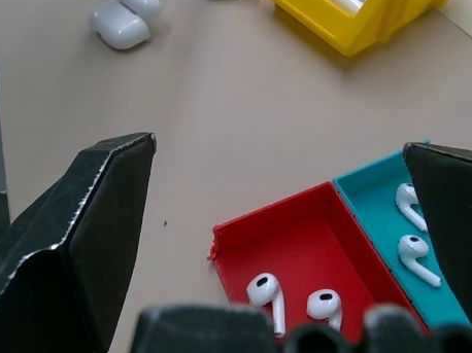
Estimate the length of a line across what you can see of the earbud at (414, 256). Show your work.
True size ≈ 2.5 cm
Edges: (407, 235), (424, 281)
Size in pixels = √((424 − 407)² + (281 − 235)²) = 49 px
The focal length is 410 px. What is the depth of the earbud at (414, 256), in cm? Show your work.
Distance from the camera = focal length × true size / size in pixels = 410 × 2.5 / 49 = 20.9 cm
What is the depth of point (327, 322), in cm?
19.8
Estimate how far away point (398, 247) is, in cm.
22.2
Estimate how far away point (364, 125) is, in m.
0.28
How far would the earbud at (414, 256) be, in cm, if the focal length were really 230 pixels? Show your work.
Distance from the camera = focal length × true size / size in pixels = 230 × 2.5 / 49 = 11.7 cm
